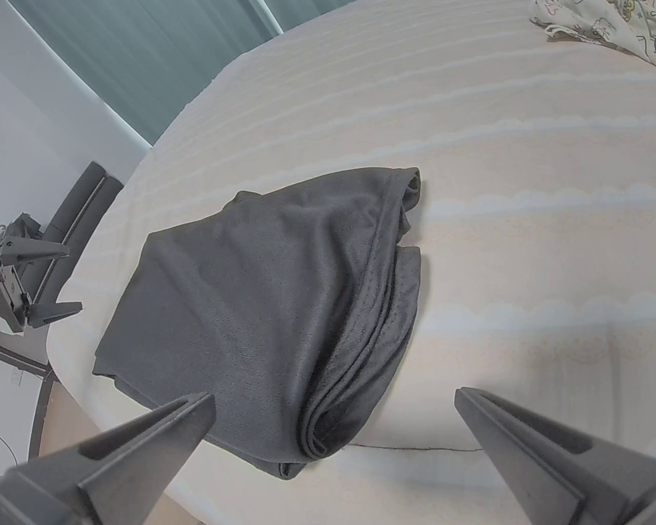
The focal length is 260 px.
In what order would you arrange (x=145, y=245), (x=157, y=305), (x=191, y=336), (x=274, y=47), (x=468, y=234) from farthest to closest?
(x=274, y=47), (x=145, y=245), (x=157, y=305), (x=191, y=336), (x=468, y=234)

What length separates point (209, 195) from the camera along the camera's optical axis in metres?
0.340

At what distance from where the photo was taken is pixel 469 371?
116mm

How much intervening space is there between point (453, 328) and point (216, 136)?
53.0 cm

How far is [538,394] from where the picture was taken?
9.5 centimetres

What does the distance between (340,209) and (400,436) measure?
13.6cm

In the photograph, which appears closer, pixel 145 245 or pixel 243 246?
pixel 243 246

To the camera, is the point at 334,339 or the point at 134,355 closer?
the point at 334,339

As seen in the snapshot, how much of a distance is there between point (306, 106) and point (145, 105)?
7.050 feet

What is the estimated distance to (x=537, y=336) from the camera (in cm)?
10.8

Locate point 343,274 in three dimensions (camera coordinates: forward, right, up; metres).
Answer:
(0.152, 0.009, -0.007)

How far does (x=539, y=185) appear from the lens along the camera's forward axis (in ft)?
0.470

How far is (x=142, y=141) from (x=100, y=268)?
2141 millimetres

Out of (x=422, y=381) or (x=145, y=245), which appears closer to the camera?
(x=422, y=381)

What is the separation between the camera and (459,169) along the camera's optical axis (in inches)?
7.03

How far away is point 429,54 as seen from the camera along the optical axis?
0.952ft

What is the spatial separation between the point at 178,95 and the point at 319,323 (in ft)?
7.145

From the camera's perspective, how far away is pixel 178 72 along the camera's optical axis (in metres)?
1.403

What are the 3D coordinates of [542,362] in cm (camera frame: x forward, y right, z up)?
(10.1, 10.4, -4.8)

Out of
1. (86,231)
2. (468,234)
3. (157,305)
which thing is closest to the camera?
(468,234)

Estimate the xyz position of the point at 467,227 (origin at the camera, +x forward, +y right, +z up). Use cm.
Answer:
(15.5, 8.8, 2.2)

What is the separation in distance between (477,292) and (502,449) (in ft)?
0.296

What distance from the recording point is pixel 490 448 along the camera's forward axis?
65 mm
